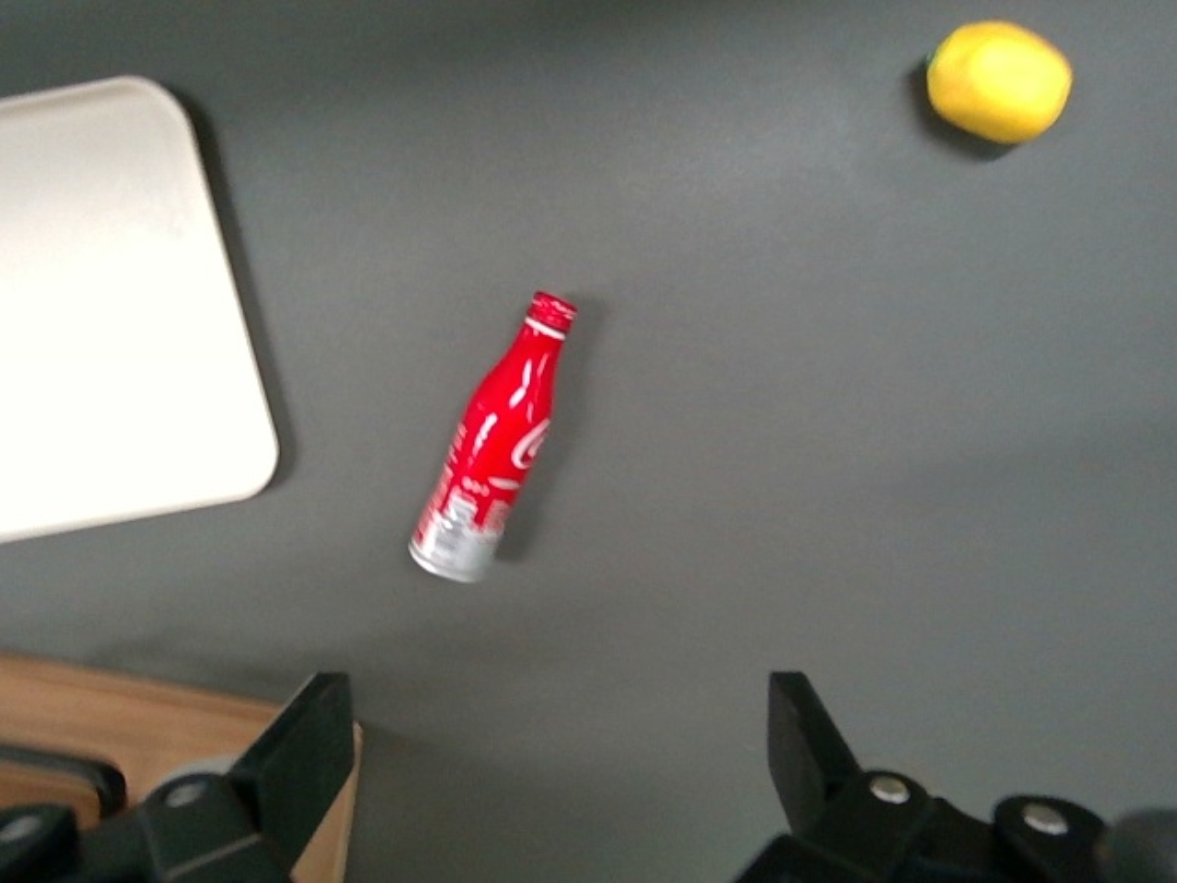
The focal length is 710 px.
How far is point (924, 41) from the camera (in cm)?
42.9
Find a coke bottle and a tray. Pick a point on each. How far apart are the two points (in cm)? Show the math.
Coke bottle: at (495, 447), depth ≈ 42.8 cm
Tray: at (111, 313), depth ≈ 45.5 cm
Offset in the image plane ≈ 26.8 cm
Depth offset = 45.5 - 42.8 = 2.7 cm
Total distance = sqrt(offset in the image plane^2 + depth offset^2) = sqrt(26.8^2 + 2.7^2) = 26.9 cm
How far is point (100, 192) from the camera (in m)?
0.44
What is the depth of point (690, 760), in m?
0.52
